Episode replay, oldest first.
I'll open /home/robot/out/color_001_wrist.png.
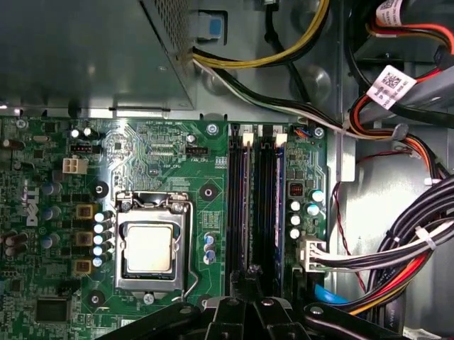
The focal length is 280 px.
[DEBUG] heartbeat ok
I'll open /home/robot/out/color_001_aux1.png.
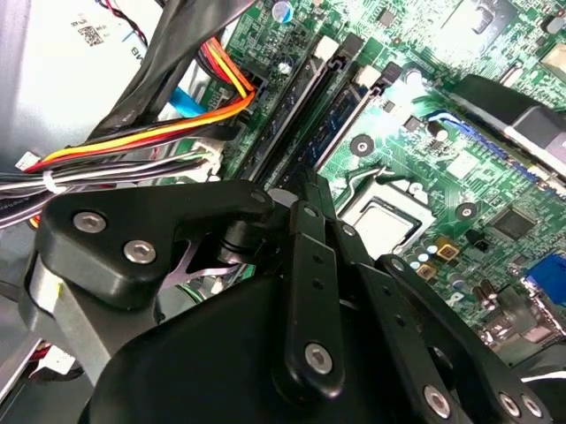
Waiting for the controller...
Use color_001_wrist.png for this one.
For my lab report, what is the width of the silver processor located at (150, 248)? ~3.1 cm
